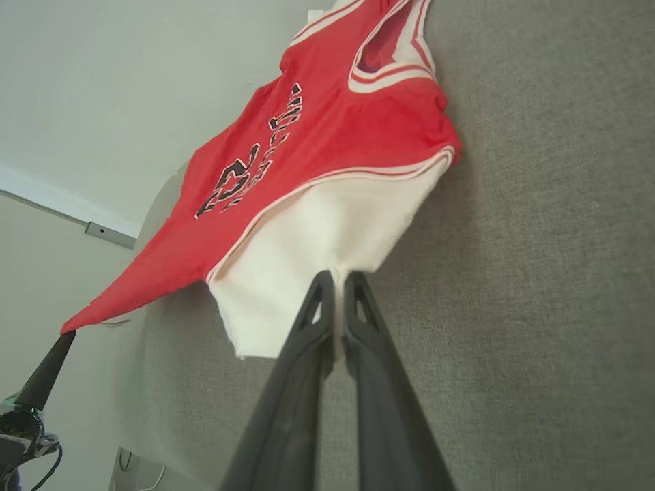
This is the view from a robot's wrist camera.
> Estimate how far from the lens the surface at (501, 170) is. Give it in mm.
136 millimeters.
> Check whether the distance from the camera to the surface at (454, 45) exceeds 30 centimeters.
No.
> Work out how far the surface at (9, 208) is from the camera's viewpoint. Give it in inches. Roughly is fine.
39 inches.
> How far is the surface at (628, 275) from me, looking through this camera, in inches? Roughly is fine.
4 inches.
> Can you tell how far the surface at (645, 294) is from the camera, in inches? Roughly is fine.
4 inches.
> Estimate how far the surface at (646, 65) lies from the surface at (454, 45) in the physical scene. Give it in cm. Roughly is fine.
9 centimeters.
